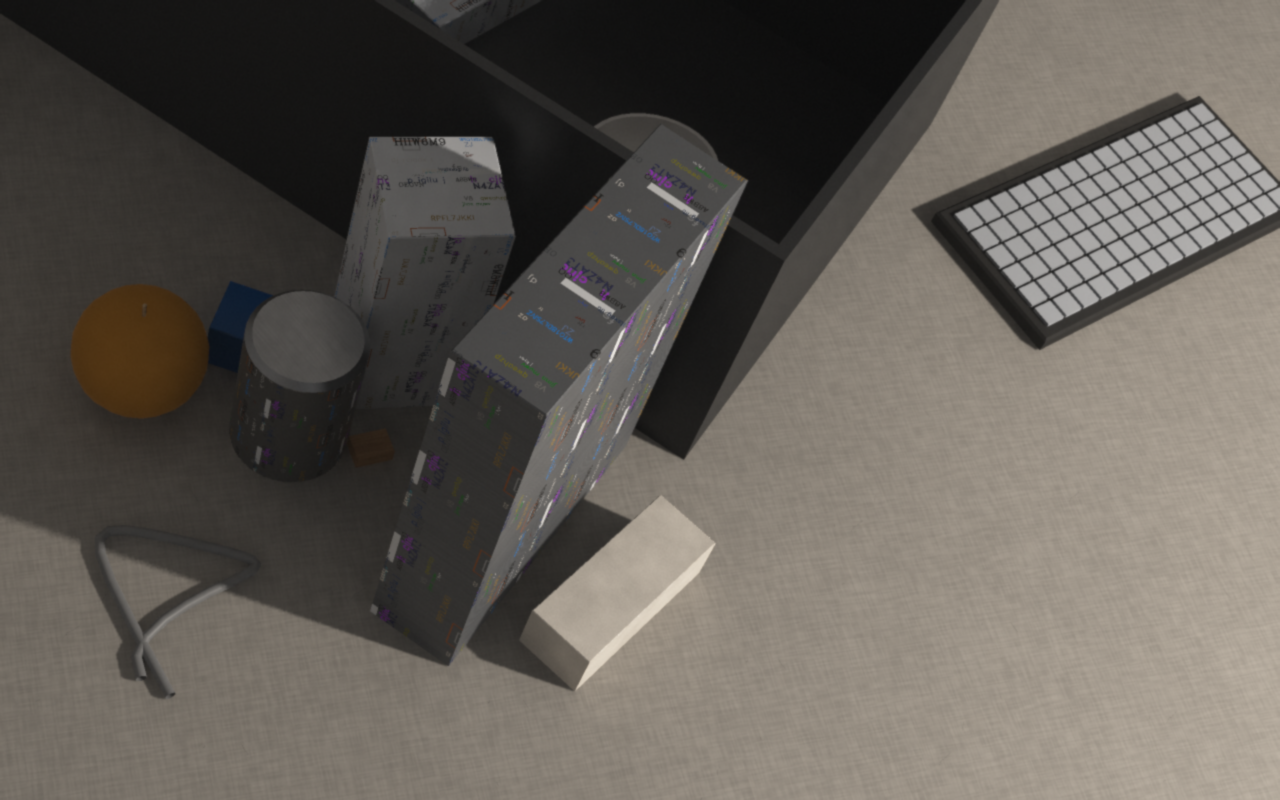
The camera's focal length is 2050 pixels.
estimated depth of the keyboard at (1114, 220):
1.57m
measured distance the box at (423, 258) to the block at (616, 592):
0.23m
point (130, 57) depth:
1.39m
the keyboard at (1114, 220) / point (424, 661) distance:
0.66m
